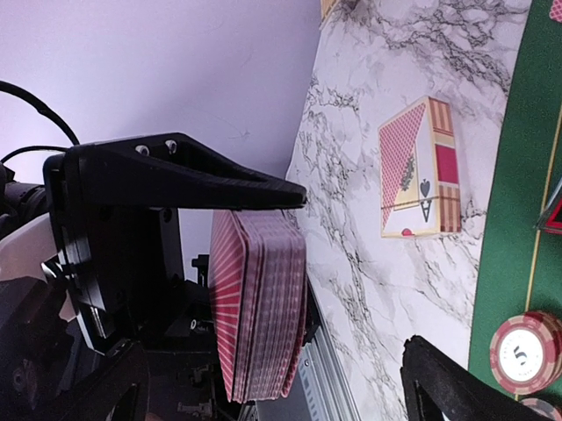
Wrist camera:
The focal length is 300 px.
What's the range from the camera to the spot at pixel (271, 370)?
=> It's roughly 8.6 cm from the lens.
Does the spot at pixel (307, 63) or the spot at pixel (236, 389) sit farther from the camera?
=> The spot at pixel (307, 63) is the more distant one.
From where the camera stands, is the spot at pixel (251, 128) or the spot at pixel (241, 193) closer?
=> That's the spot at pixel (241, 193).
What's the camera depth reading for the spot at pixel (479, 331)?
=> About 13.7 cm.
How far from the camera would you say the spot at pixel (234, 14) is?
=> That's 41.0 cm.
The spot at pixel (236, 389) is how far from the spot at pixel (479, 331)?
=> They're about 14.1 cm apart.
